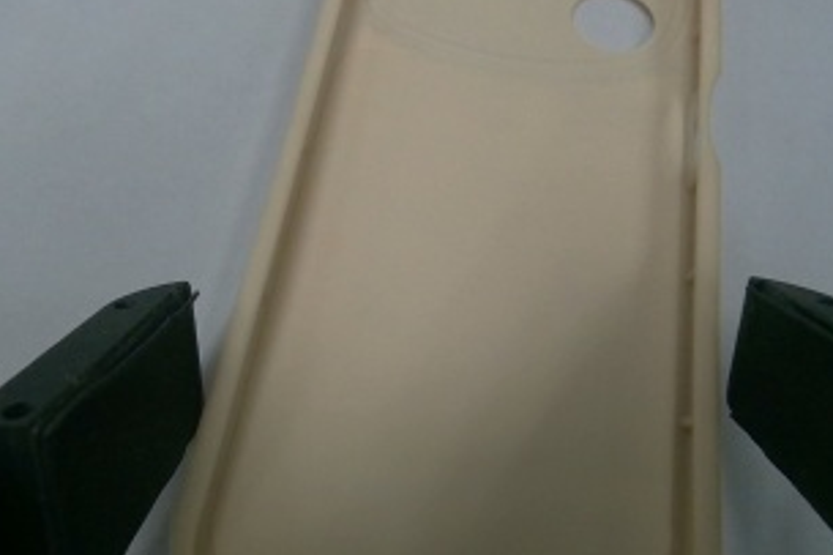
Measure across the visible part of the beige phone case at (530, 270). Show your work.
Real size ≈ 7.8 cm
Edges: (249, 270), (716, 270)
Size in the image = 716 - 249 = 467 px
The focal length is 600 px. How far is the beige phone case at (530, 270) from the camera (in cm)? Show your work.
Distance from the camera = focal length · real size / size in the image = 600 · 7.8 / 467 = 10.0 cm
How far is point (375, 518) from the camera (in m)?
0.088
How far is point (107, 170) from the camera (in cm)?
11.9
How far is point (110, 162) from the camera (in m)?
0.120
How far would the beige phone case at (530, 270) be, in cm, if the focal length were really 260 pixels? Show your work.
Distance from the camera = focal length · real size / size in the image = 260 · 7.8 / 467 = 4.3 cm
